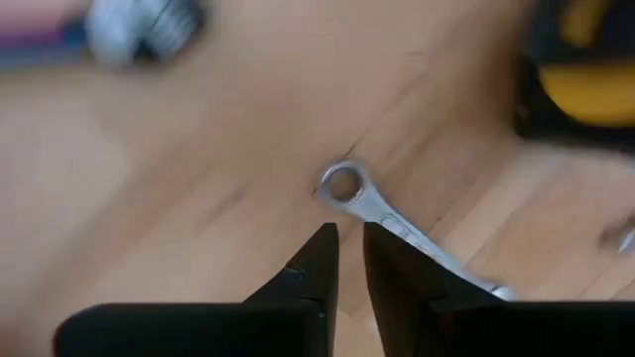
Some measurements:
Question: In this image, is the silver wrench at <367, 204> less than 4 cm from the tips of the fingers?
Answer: yes

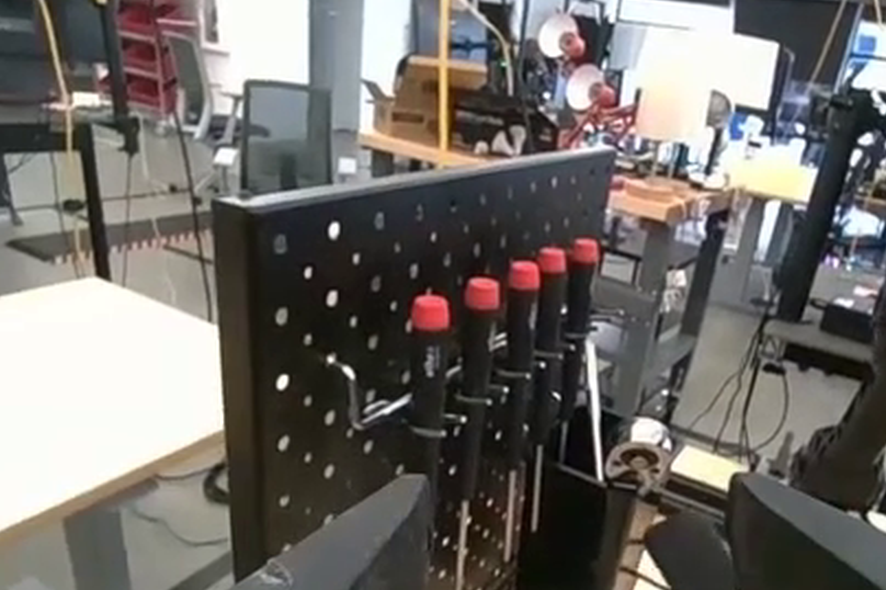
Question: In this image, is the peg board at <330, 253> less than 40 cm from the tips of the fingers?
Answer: yes

